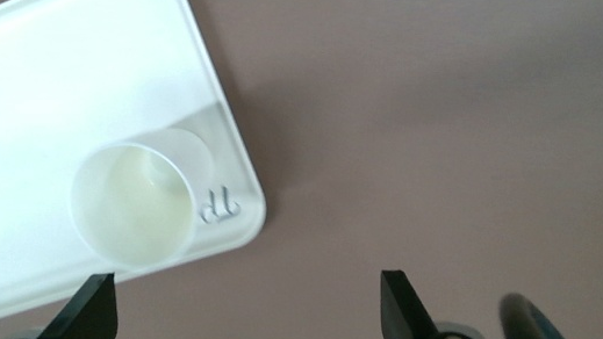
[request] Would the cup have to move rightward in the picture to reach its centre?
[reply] yes
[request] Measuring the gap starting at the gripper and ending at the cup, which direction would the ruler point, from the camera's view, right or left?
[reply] left
